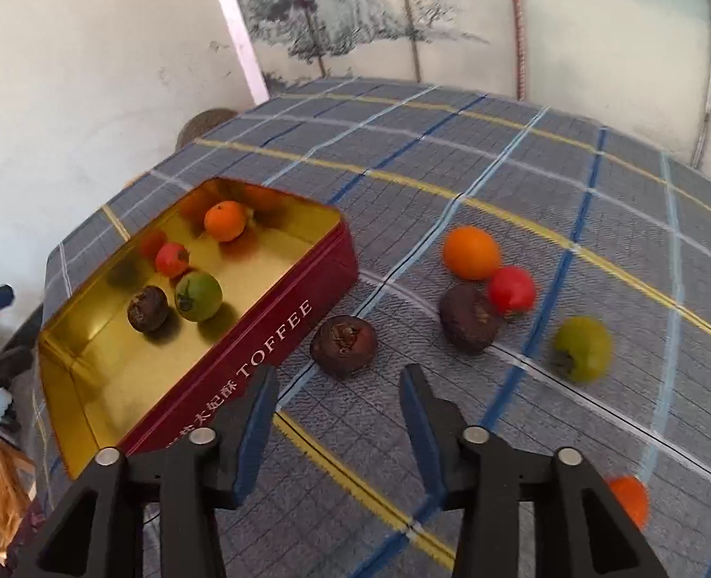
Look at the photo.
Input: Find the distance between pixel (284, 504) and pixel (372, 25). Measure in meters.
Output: That's roughly 1.363m.
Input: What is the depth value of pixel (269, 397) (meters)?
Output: That's 0.097m.
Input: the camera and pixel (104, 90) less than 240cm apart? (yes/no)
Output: yes
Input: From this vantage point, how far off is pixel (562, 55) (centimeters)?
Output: 51.5cm.
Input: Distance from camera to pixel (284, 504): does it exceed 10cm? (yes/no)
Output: yes
